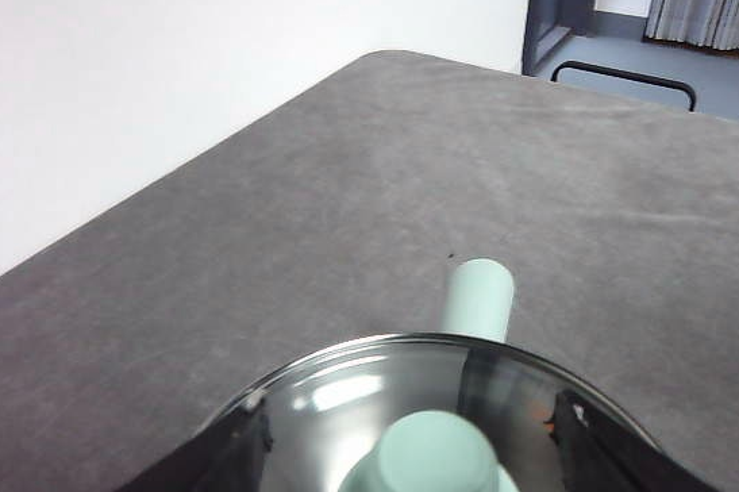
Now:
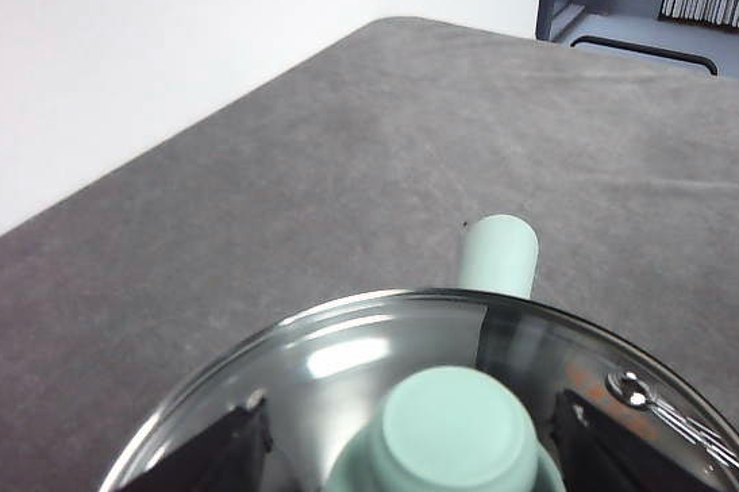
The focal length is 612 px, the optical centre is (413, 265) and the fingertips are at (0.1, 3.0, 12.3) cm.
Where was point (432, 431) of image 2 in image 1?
[420, 466]
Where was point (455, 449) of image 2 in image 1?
[437, 480]
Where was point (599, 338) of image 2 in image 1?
[562, 378]
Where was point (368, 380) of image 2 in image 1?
[364, 412]
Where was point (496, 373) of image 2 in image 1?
[474, 411]
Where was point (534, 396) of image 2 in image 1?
[506, 428]
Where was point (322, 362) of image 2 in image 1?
[325, 397]
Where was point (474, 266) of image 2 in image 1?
[457, 309]
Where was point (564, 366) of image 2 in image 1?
[536, 401]
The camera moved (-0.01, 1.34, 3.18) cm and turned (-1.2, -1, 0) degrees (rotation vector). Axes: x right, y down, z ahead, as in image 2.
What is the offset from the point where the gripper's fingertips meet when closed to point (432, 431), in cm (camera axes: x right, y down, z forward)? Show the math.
Match in image 1: (420, 466)
Lens distortion: small
Without the rotation = (420, 466) rotated by (1.2, 1, 0) degrees = (431, 452)
Disparity in y = 452 - 431 = 21 px
Pixels from centre = 452 - 265 = 187 px
Depth = (focal length * move down - pixels from centre * move ahead) / disparity = (612 * 1.34 - 187 * 3.18) / 21 = (820.08 - 594.66) / 21 = 225.42 / 21 = 10.7 cm
Right of the camera = (x - centre x) * depth / focal length = (432 - 413) * 10.7 / 612 = 0.3 cm
Down from the camera = (y - centre y) * depth / focal length = (431 - 265) * 10.7 / 612 = 2.9 cm
From the fingertips = (right, down, depth) - fingertips = (0.3, 2.9, 10.7) - (0.1, 3.0, 12.3) = (0.2, -0.1, -1.6) cm
If I closed now, would that point be between the fingertips? yes
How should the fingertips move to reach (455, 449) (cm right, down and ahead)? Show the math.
Match in image 1: (437, 480)
Lens distortion: small
Without the rotation = (437, 480) rotated by (1.2, 1, 0) degrees = (447, 466)
Disparity in y = 466 - 449 = 17 px
Pixels from centre = 466 - 265 = 201 px
Depth = (focal length * move down - pixels from centre * move ahead) / disparity = (612 * 1.34 - 201 * 3.18) / 17 = (820.08 - 639.18) / 17 = 180.9 / 17 = 10.6 cm
Right of the camera = (x - centre x) * depth / focal length = (455 - 413) * 10.6 / 612 = 0.7 cm
Down from the camera = (y - centre y) * depth / focal length = (449 - 265) * 10.6 / 612 = 3.2 cm
From the fingertips = (right, down, depth) - fingertips = (0.7, 3.2, 10.6) - (0.1, 3.0, 12.3) = (0.6, 0.2, -1.7) cm
If I closed now, would that point be between the fingertips? yes
